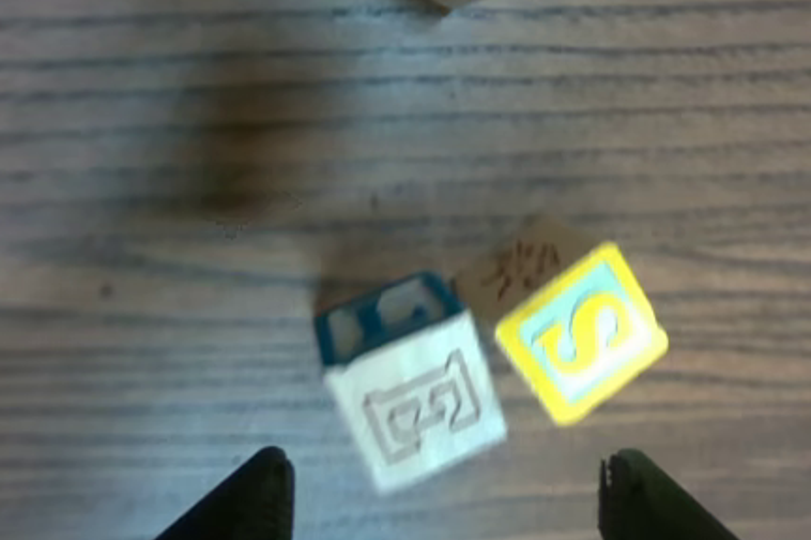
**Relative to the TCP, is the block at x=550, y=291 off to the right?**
yep

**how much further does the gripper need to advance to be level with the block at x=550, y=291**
3.3 centimeters

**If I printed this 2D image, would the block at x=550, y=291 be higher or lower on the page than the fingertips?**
higher

